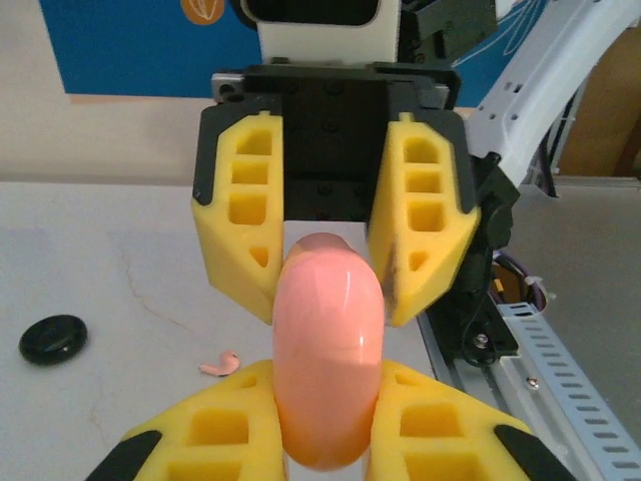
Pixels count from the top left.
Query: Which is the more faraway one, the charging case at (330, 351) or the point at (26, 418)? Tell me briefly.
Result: That would be the point at (26, 418).
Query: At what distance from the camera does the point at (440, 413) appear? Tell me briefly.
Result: Roughly 0.070 m.
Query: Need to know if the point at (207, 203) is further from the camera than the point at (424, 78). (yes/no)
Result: No
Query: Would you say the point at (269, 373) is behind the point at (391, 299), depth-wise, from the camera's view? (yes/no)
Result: No
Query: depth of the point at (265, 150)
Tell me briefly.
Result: 0.128 m, roughly.
